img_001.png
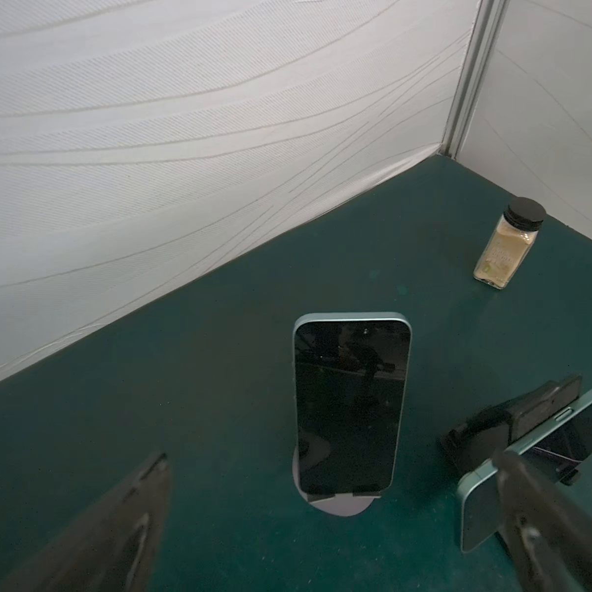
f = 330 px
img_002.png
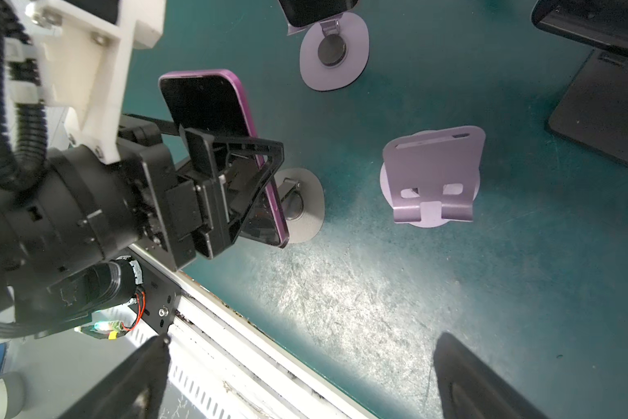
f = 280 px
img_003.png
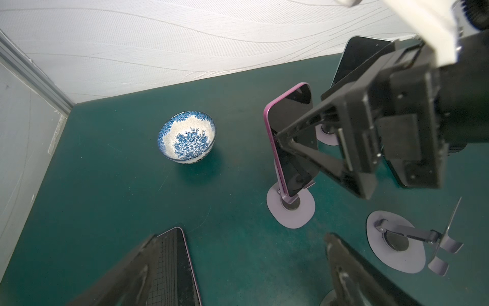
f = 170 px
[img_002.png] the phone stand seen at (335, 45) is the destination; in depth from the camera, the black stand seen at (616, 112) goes farther
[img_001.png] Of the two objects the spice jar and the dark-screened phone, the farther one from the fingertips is the spice jar.
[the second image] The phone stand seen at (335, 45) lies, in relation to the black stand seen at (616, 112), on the left side of it in the image.
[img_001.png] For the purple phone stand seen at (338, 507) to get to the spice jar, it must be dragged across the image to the right.
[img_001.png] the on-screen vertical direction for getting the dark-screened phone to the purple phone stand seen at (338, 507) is down
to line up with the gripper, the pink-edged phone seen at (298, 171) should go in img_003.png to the left.
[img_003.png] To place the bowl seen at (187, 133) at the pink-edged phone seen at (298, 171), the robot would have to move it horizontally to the right in the image.
